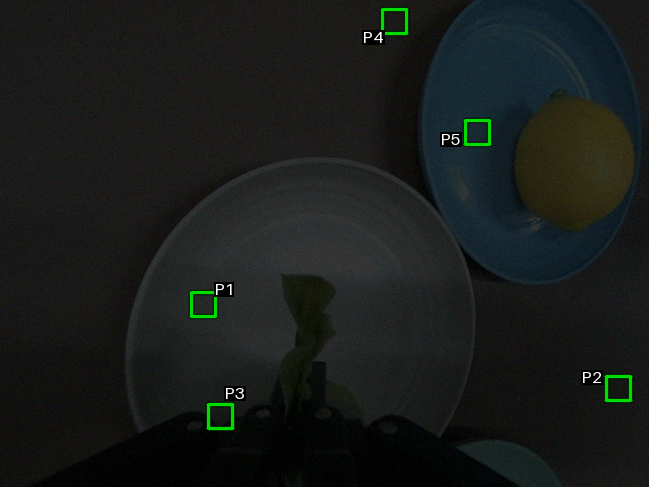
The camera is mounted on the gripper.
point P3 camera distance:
205 mm.
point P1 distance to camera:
202 mm.
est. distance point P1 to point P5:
205 mm.
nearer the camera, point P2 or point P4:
Point P4.
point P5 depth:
262 mm.
